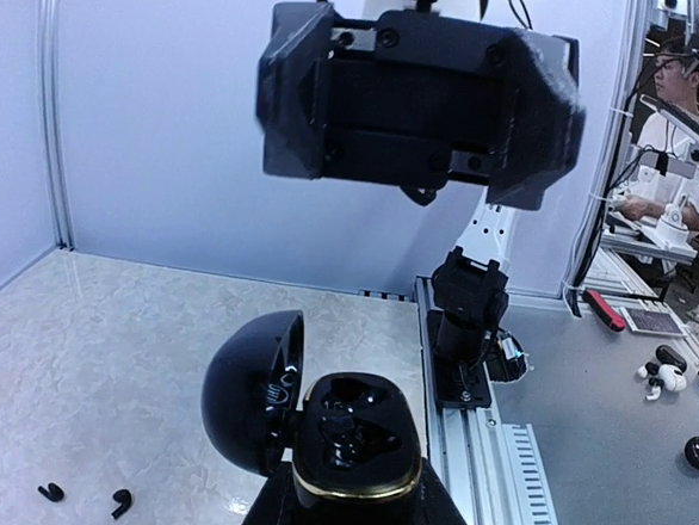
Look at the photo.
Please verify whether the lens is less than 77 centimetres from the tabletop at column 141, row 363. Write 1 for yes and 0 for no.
1
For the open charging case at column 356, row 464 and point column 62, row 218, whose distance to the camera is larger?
Point column 62, row 218
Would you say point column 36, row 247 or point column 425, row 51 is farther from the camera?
Point column 36, row 247
